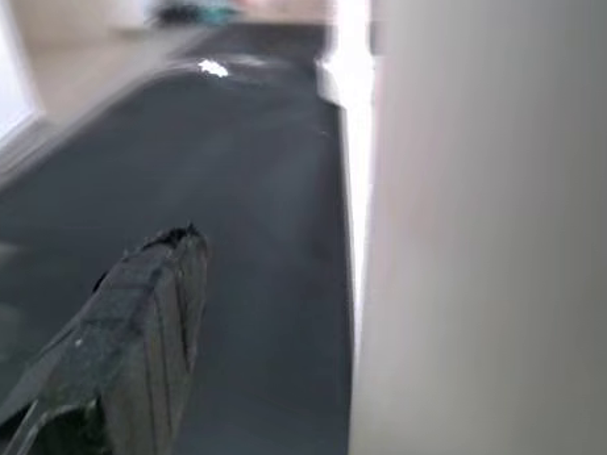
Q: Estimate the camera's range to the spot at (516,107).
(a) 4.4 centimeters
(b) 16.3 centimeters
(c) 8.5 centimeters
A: a
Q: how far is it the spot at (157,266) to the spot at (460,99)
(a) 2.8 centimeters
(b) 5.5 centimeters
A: b
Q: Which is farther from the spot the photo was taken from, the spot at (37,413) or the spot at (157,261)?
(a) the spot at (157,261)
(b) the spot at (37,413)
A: a
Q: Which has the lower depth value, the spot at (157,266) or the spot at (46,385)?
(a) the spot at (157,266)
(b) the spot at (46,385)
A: b
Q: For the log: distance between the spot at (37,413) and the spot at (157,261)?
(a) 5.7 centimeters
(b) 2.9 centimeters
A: b
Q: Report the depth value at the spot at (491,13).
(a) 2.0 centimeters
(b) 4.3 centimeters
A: b
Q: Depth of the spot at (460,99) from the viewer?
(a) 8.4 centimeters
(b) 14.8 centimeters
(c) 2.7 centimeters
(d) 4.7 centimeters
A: d
